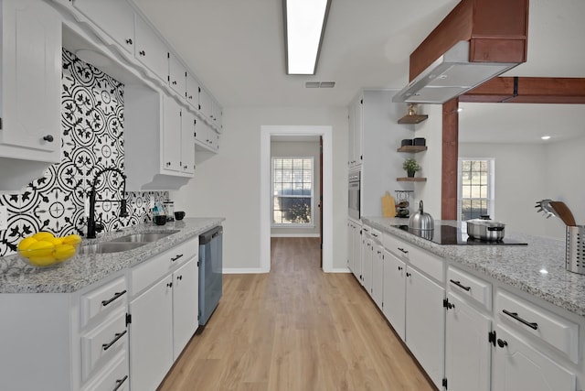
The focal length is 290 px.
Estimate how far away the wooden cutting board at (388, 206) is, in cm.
375.9
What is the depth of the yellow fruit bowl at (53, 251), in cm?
113.4
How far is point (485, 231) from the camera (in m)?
1.863
